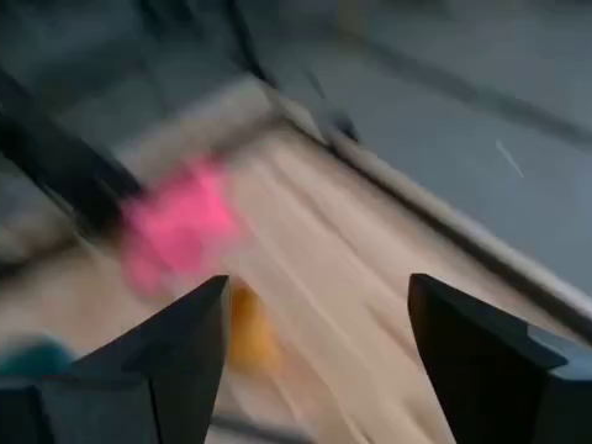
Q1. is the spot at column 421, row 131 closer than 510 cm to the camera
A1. Yes.

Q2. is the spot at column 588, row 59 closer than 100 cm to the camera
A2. No.

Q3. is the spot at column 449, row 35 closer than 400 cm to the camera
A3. Yes.

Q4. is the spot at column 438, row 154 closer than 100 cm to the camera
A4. No.

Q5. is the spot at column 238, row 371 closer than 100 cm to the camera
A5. Yes.

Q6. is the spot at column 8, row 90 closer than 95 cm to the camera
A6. Yes.

